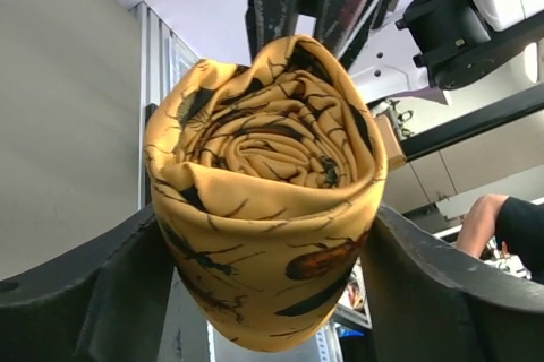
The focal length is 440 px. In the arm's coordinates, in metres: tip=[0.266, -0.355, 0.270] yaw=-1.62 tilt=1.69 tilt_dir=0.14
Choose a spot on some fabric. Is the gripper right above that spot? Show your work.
Fabric: at (265, 154)
Going straight down, the gripper lands: left of the picture
Error right in the picture ≈ -0.029 m, ignoring height (the point only appears right of the landing spot because of the viewpoint)
Error up in the picture ≈ -0.016 m
Picture right, in the arm's axes = (cos(yaw), sin(yaw)) = (cos(-1.62), sin(-1.62)) = (-0.049, -0.999)
Picture up, in the arm's axes = (-sin(yaw), cos(yaw)) = (0.999, -0.049)
Move = error right · picture right + error up · picture up = -0.029 · (-0.049, -0.999) + (-0.016) · (0.999, -0.049) = (-0.015, 0.030) m
New position = tip + move = (0.266, -0.355) + (-0.015, 0.030) = (0.251, -0.325) m
Length of the move = √((-0.015)² + 0.030²) = 0.034 m
Lined up (within 0.02 m)? 0.034 ≥ 0.02, so no
